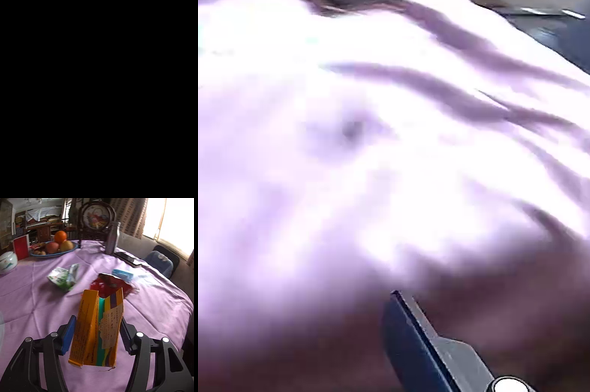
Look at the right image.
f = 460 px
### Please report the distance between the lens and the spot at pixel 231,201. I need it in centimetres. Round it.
Approximately 22 cm.

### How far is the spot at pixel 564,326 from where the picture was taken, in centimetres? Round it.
The depth is 22 cm.

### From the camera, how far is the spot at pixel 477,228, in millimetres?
That's 213 mm.

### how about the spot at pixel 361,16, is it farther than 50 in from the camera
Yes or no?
No

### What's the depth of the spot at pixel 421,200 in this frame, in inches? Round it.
9 in.

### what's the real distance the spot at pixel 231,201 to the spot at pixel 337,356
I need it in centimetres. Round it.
About 9 cm.

